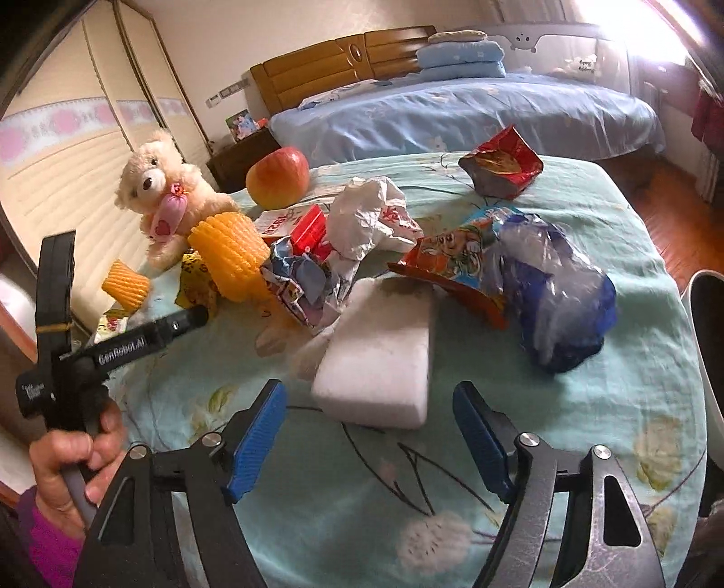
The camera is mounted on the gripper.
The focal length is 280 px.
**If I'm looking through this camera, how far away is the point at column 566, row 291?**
I'd say 9.5 centimetres.

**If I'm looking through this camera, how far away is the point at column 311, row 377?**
I'd say 16.2 centimetres.

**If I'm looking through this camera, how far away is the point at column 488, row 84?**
I'd say 48.3 centimetres.

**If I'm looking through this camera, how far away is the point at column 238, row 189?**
I'd say 182.1 centimetres.

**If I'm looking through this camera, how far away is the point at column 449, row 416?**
I'd say 12.3 centimetres.

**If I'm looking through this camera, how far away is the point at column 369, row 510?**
I'd say 10.3 centimetres.

